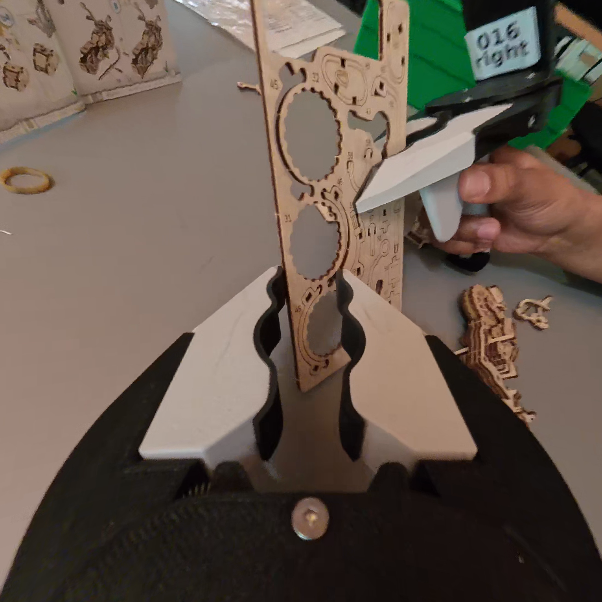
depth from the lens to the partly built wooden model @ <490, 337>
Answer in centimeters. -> 19.7 centimeters
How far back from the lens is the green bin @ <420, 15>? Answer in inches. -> 13.1 inches
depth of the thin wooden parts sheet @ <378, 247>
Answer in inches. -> 6.6 inches
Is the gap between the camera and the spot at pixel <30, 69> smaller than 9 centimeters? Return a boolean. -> false
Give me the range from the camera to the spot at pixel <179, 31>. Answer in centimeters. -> 32.0 centimeters
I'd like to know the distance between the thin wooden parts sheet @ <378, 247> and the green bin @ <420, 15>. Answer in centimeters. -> 33.2 centimeters
